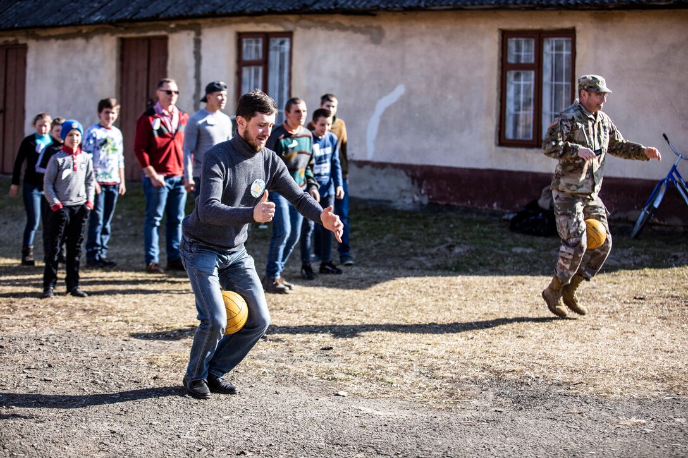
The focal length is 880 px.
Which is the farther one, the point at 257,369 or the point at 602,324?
the point at 602,324

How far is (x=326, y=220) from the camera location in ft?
17.0

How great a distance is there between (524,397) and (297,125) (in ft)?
14.3

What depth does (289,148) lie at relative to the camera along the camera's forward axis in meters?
9.06

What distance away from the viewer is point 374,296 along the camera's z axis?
29.7 feet

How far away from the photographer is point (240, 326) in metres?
5.45

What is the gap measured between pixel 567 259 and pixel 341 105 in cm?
906

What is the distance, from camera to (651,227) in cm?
1334

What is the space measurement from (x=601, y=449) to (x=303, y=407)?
68.5 inches

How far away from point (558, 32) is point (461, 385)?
9740mm

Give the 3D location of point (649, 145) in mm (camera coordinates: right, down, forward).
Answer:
(4670, -1278, 13469)

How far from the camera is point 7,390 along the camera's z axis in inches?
219

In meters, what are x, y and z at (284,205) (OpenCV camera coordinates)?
(-0.60, -0.24, 8.91)

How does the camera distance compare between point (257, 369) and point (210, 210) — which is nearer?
point (210, 210)

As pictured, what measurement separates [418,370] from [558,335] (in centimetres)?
162

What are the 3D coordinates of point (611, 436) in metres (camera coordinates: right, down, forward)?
(1.46, 1.14, 4.82)

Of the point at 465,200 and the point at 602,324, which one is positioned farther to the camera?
the point at 465,200

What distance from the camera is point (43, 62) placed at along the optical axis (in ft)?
65.2

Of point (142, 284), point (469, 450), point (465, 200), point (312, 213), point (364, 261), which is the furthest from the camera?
point (465, 200)

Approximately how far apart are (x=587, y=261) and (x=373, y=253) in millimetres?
4431

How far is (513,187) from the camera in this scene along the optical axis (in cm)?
1448

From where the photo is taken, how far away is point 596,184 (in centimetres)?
770

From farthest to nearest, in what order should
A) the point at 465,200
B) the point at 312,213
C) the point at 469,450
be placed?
the point at 465,200
the point at 312,213
the point at 469,450
